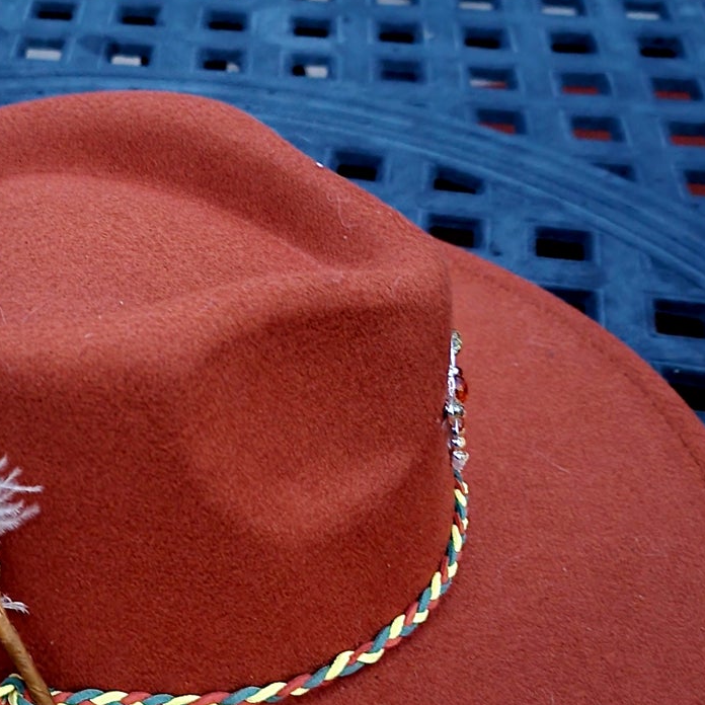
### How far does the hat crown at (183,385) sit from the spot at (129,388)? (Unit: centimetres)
about 1.4 cm

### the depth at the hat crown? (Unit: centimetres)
about 43.3 cm

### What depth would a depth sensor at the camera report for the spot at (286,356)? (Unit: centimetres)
about 45.5 cm

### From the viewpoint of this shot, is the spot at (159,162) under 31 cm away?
no

